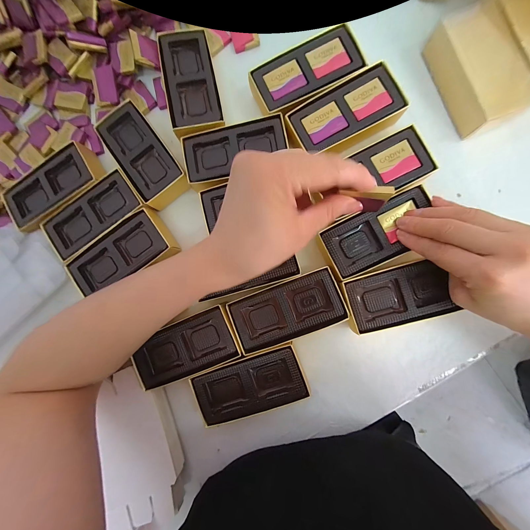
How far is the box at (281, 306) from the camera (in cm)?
24.9
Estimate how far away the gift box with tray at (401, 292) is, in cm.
23.8
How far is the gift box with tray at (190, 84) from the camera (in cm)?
26.3
